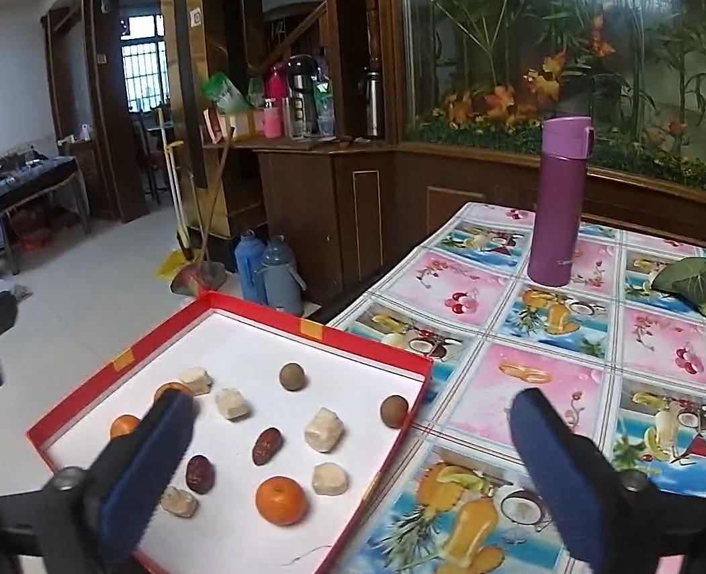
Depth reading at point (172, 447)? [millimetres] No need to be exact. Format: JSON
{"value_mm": 92}

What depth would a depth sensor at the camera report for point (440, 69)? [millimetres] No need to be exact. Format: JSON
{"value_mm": 1389}

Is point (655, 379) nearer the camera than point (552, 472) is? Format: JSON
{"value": false}

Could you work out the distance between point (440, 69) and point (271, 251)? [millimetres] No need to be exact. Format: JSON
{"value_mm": 1017}

